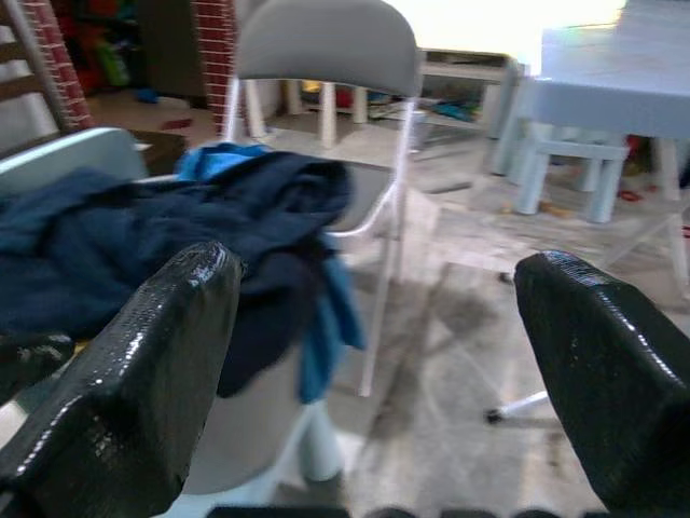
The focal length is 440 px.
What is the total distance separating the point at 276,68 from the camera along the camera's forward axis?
0.980m

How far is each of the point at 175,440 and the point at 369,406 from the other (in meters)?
0.945

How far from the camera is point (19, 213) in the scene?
1.090 feet

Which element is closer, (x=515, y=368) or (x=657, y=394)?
(x=657, y=394)

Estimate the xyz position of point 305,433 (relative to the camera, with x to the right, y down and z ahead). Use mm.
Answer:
(-69, 309, 760)

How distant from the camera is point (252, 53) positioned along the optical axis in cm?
99.1

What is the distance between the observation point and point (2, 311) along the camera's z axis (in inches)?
11.66

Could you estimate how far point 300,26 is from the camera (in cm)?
94.8

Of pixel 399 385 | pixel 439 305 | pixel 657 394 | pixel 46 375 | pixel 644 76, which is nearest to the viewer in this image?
pixel 657 394

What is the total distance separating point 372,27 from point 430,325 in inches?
28.55

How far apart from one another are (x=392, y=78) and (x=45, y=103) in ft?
3.071

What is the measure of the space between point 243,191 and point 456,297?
35.29 inches

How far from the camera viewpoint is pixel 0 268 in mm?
309

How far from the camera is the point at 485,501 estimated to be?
808 mm

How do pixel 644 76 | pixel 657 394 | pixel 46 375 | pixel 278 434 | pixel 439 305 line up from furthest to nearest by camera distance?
1. pixel 439 305
2. pixel 278 434
3. pixel 644 76
4. pixel 46 375
5. pixel 657 394

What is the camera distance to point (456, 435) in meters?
0.909

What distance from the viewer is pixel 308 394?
0.571m

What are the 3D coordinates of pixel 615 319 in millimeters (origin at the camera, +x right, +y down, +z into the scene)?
(42, 10, 68)

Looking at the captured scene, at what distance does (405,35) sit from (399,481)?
875mm

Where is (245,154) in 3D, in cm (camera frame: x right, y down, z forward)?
(-12.8, -12.8, 55.9)

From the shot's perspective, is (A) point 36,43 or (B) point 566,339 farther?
(A) point 36,43

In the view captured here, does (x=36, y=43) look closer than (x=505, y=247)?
Yes

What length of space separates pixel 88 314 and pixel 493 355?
0.974 m
